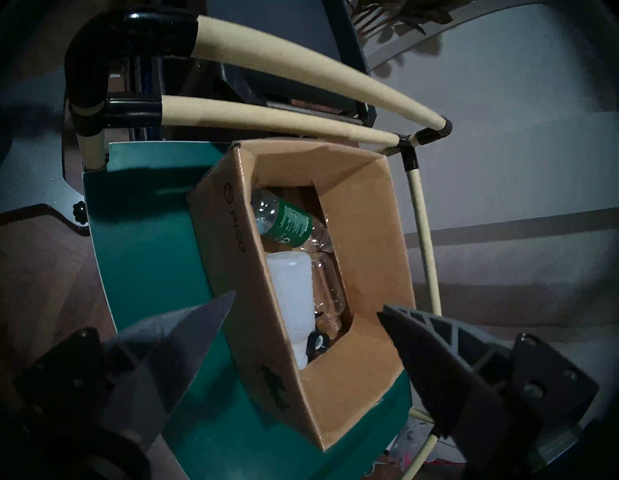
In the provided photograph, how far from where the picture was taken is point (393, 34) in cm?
136.8

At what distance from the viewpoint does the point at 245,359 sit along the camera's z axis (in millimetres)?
287

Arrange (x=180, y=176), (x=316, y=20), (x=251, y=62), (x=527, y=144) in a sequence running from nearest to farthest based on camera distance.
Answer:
(x=251, y=62)
(x=180, y=176)
(x=316, y=20)
(x=527, y=144)

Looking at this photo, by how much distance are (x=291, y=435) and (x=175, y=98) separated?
1.708 feet

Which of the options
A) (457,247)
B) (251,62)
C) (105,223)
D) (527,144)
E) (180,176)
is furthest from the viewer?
(457,247)

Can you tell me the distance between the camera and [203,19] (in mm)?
118

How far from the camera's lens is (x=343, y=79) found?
0.673 feet

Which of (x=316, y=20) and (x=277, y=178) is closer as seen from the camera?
(x=277, y=178)

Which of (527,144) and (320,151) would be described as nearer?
(320,151)

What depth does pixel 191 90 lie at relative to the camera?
296 millimetres

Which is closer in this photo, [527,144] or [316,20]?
[316,20]

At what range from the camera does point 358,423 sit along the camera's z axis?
494 mm

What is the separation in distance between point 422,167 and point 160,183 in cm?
164.5

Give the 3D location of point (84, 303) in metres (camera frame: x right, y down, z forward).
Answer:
(-0.818, 0.244, 0.730)

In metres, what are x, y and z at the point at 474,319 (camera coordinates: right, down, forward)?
(1.346, 0.651, 1.719)

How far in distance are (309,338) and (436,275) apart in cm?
34.7

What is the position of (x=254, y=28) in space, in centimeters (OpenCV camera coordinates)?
(-8.8, -35.4, 34.5)

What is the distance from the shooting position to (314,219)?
373 mm

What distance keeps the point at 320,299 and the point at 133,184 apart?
31.4cm

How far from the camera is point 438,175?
1.48 m

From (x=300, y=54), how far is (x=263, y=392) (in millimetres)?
359

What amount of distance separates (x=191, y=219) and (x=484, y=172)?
5.258 ft

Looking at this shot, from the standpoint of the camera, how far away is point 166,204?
28.9 centimetres
